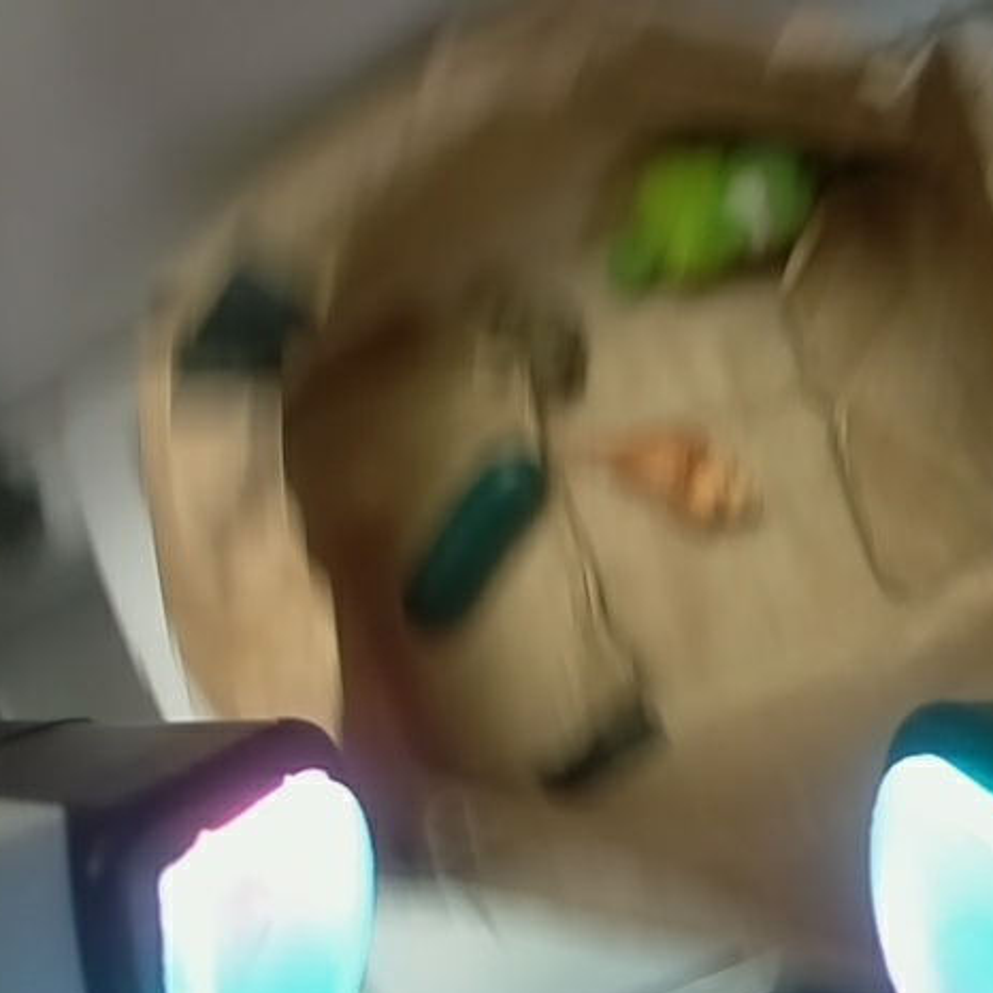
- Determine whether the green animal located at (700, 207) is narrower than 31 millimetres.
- No.
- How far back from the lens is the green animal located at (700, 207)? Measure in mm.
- Its depth is about 225 millimetres.
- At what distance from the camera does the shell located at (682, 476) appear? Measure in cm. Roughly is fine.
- 23 centimetres or so.
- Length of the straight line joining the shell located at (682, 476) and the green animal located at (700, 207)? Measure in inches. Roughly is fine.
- About 3 inches, straight-line.
